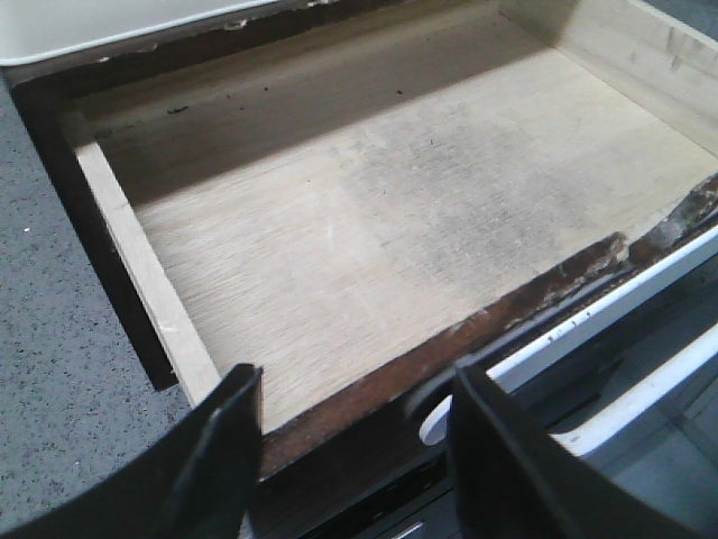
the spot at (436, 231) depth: 10.3 in
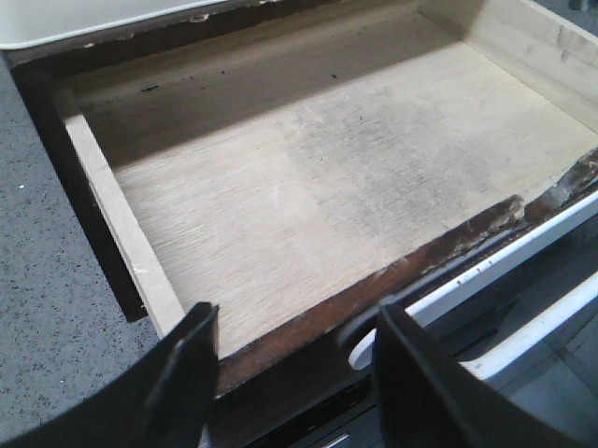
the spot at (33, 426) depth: 11.5 in
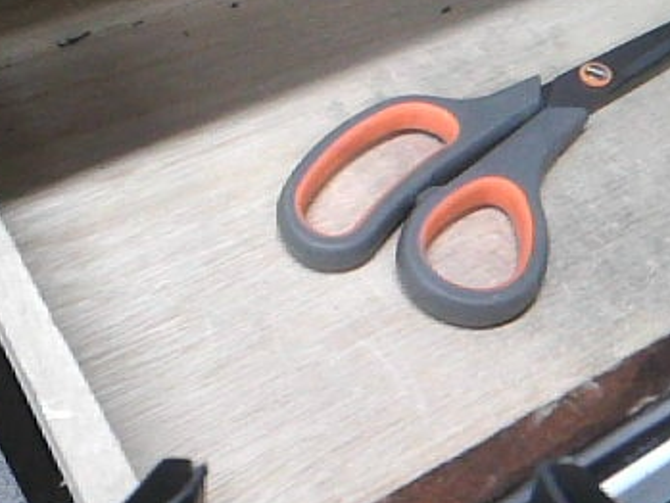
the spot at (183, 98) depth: 11.6 in
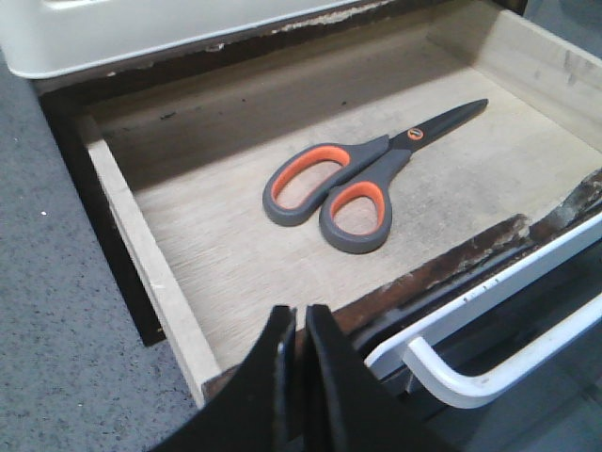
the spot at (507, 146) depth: 12.5 in
